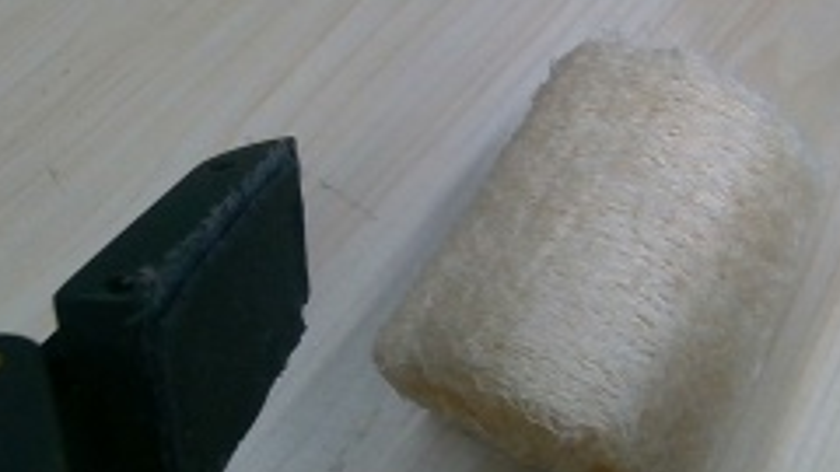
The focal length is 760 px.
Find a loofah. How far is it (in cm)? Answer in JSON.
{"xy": [575, 333], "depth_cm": 11.7}
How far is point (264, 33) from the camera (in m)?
0.226
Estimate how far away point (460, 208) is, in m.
0.196
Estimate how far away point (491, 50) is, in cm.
22.2
